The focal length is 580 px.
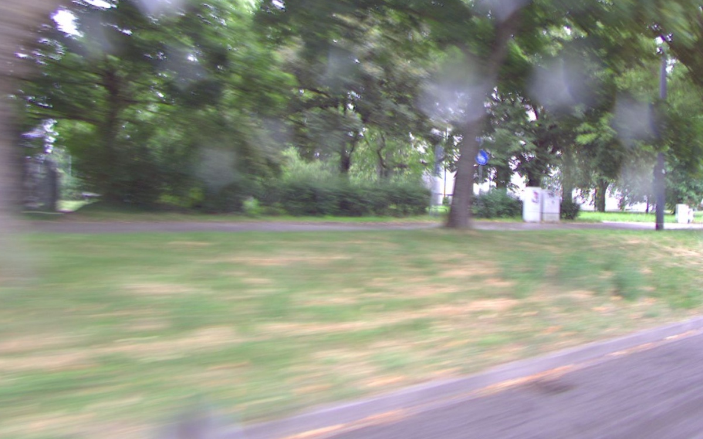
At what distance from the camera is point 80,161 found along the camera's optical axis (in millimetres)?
16886

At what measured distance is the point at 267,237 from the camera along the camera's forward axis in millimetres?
9674

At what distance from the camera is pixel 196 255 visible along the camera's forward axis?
26.4 ft

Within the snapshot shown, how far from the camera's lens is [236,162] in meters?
19.6

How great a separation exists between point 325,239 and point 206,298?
3.94 meters

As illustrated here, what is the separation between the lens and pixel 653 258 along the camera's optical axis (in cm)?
1176

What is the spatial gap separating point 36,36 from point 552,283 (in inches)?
285

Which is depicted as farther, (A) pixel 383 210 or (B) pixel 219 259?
(A) pixel 383 210

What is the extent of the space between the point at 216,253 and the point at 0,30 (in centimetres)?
366

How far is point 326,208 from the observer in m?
19.9

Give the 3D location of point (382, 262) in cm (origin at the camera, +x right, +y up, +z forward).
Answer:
(46, -61, 854)

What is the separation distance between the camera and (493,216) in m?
24.2

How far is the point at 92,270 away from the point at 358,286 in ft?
9.90

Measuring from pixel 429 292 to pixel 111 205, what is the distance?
492 inches

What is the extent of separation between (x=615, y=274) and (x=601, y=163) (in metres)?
19.3

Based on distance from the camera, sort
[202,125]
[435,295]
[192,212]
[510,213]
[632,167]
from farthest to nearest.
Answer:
[632,167]
[510,213]
[202,125]
[192,212]
[435,295]

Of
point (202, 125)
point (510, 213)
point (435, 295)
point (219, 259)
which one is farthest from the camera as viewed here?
point (510, 213)

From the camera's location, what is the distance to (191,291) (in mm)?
5336

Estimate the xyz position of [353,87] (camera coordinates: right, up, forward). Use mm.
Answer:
(90, 4814, 21901)

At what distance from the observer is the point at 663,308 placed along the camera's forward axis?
25.9 ft

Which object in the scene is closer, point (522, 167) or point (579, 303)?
point (579, 303)

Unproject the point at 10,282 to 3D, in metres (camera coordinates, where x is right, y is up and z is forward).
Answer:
(-3.13, -0.55, 5.55)

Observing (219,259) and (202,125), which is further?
(202,125)
